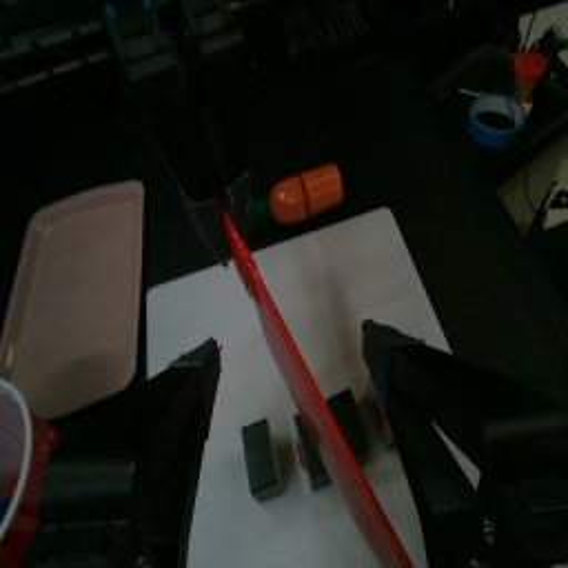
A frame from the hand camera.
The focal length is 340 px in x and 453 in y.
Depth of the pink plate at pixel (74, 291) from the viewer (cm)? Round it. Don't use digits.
thirty-four centimetres

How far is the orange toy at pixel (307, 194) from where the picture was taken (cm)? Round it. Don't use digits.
thirty-one centimetres

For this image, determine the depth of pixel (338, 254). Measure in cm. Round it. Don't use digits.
thirty-one centimetres

